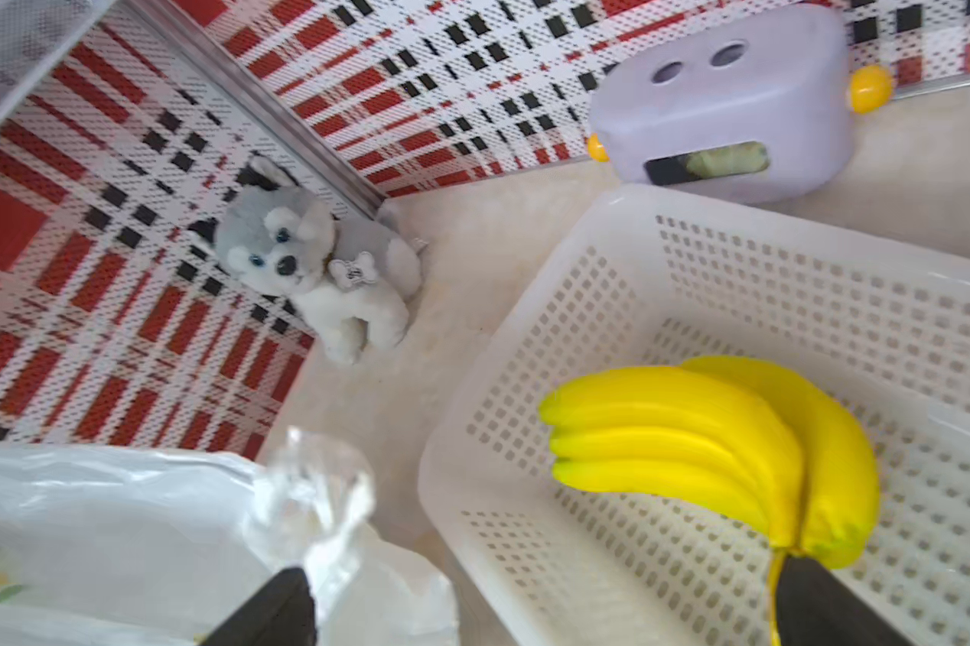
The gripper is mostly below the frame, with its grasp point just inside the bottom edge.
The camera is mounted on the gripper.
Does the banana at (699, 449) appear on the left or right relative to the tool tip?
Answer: right
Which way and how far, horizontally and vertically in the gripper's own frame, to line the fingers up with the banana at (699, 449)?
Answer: right: 3.6 inches, then down: 4.6 inches
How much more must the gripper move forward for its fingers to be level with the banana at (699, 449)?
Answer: 7.1 inches
